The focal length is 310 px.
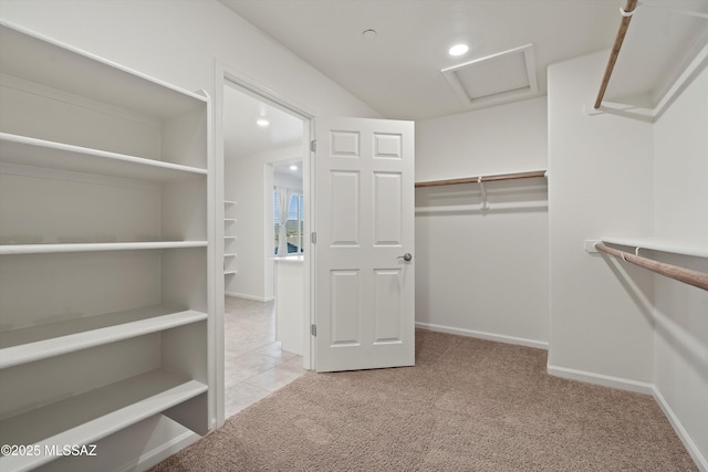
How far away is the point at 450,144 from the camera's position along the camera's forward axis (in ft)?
11.6

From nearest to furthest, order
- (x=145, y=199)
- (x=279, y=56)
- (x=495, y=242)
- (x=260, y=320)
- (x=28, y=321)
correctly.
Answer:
1. (x=28, y=321)
2. (x=145, y=199)
3. (x=279, y=56)
4. (x=495, y=242)
5. (x=260, y=320)

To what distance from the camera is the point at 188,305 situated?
1.49 metres

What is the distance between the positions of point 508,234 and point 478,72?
1575 mm

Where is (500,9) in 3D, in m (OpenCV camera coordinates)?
(0.88, -1.37, 1.88)

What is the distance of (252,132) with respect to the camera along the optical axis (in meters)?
4.35

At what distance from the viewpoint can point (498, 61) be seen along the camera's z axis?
8.07 feet

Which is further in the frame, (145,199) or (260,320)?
(260,320)

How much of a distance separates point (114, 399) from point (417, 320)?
3.03m

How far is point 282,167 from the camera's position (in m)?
6.23

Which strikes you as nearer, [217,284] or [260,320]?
[217,284]

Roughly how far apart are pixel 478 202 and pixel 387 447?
254 cm

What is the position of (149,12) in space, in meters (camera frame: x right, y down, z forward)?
(-0.99, -1.09, 1.52)

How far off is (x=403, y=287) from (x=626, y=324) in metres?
1.59

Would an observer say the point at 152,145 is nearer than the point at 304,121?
Yes

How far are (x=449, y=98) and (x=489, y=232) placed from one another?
143 cm

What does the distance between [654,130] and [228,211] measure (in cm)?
576

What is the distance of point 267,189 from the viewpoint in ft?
17.9

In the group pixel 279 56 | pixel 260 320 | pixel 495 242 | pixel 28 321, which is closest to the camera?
pixel 28 321

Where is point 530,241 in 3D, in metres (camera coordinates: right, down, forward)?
(1.75, 0.05, 3.09)

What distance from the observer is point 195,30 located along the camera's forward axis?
1.71m

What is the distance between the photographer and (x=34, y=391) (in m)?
1.18

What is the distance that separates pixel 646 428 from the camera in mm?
1779
